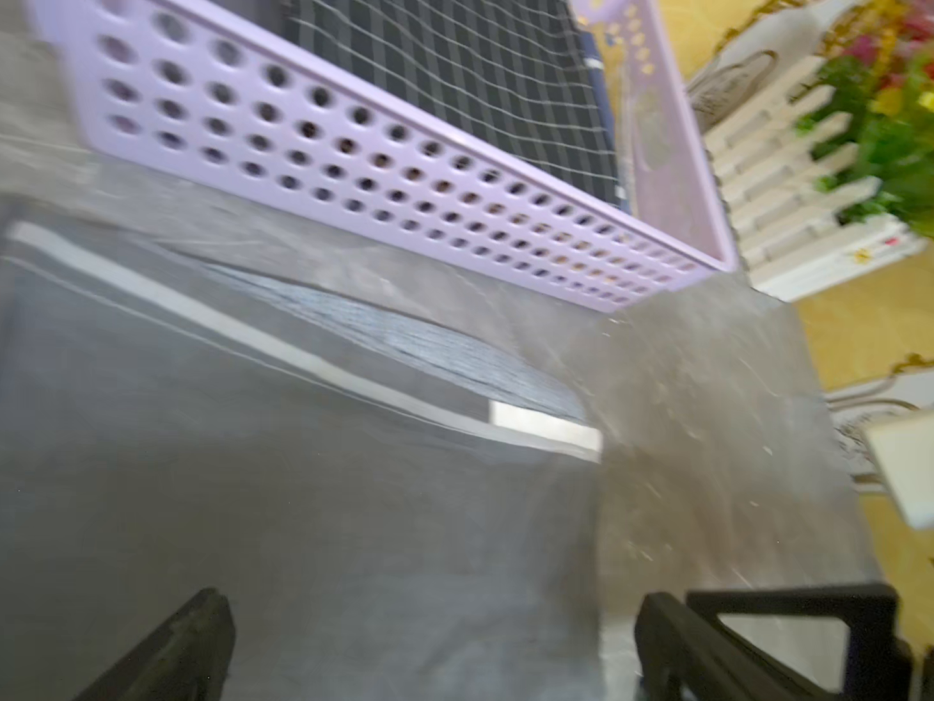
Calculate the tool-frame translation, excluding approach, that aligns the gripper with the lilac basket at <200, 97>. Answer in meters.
Left 0.077 m, up 0.100 m
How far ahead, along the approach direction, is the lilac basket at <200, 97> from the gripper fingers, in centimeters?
Roughly 10.6 cm
